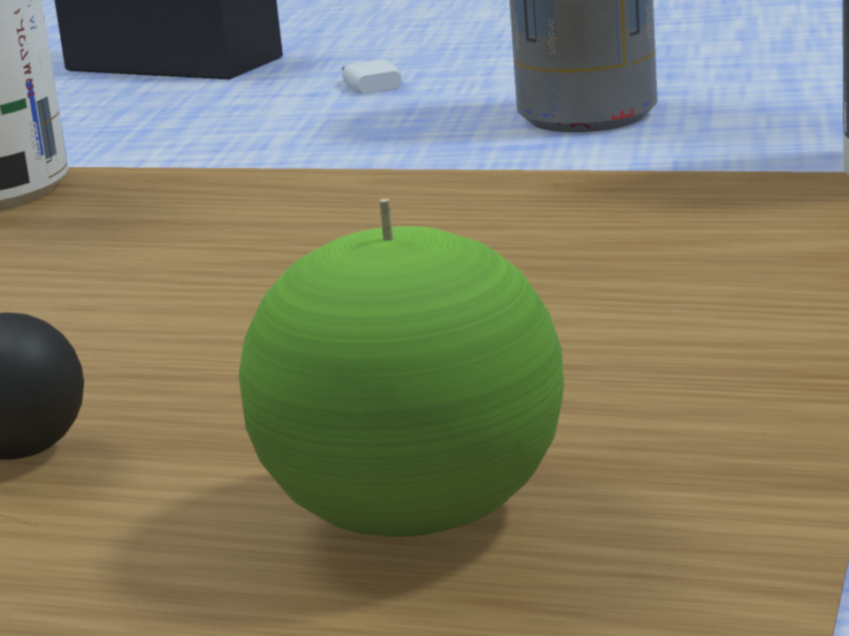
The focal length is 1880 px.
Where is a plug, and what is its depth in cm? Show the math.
Location: (371, 76)
Edges: (344, 80), (400, 72)
Span in pixels = sqrt((400 - 344)^2 + (80 - 72)^2) = 57 px
Real span: about 2.9 cm
Distance from the camera = focal length * real span / span in pixels = 1880 * 2.9 / 57 = 95.6 cm
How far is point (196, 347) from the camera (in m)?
0.621
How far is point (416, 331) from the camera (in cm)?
44.1
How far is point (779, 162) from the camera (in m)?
0.770
